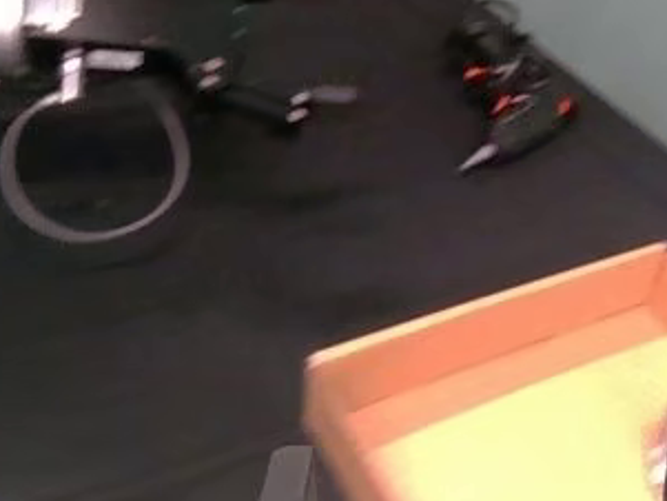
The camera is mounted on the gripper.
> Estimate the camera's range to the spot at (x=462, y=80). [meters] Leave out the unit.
0.623
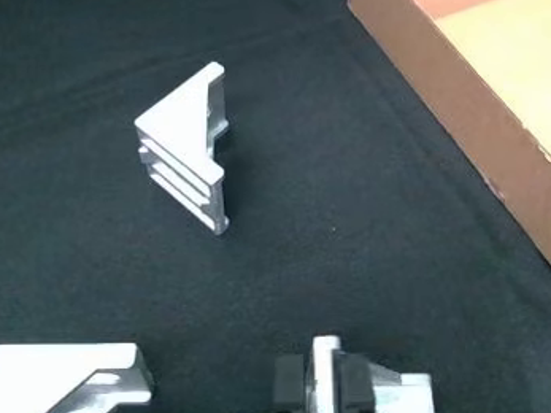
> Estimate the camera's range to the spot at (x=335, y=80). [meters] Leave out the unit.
0.272
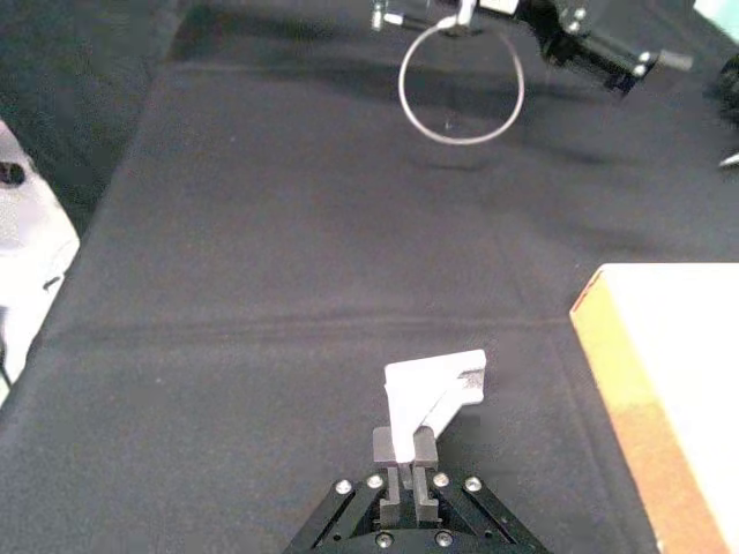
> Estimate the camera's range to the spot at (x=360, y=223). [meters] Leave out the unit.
0.280
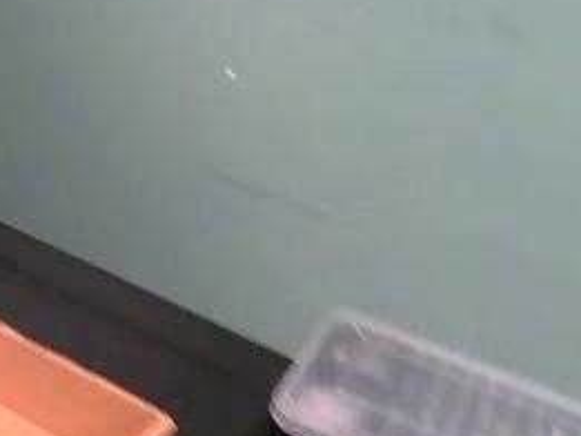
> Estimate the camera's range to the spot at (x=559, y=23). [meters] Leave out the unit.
0.626
